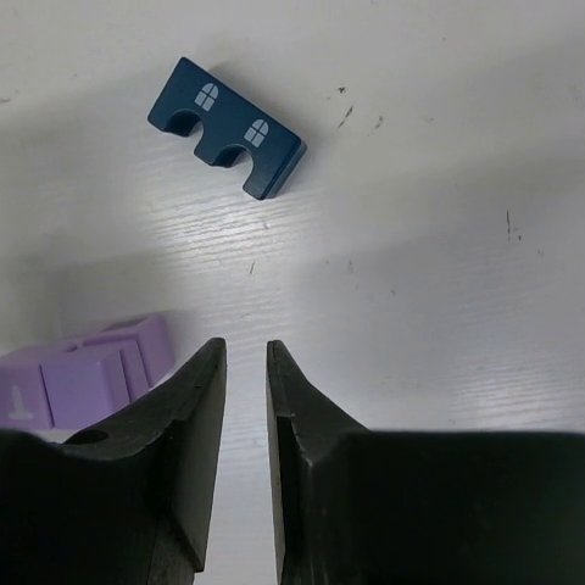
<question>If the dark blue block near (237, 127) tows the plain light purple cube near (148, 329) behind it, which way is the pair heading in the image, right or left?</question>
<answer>right</answer>
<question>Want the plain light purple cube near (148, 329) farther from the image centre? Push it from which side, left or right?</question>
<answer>right</answer>
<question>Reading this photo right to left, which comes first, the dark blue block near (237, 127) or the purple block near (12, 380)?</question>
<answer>the dark blue block</answer>
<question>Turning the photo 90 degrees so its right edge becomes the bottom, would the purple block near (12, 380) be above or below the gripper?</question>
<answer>above</answer>
